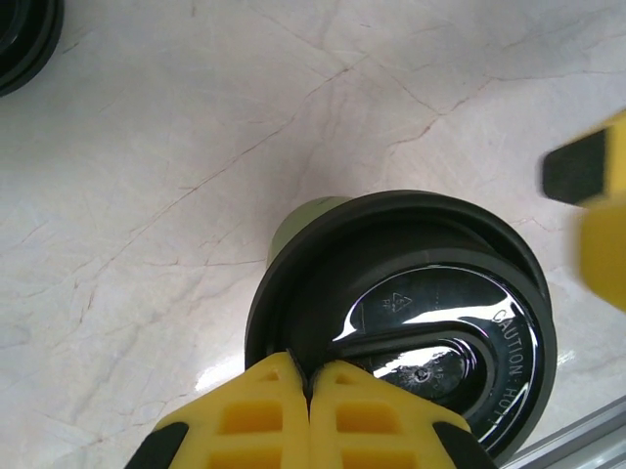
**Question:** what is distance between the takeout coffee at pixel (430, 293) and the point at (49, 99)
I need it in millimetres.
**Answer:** 182

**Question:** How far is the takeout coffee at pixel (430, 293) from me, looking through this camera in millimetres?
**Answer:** 87

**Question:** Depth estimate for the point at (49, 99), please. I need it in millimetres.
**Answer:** 170

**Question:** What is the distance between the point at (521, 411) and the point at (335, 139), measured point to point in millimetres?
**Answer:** 144

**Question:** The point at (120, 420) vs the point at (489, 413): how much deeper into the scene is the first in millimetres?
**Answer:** 108

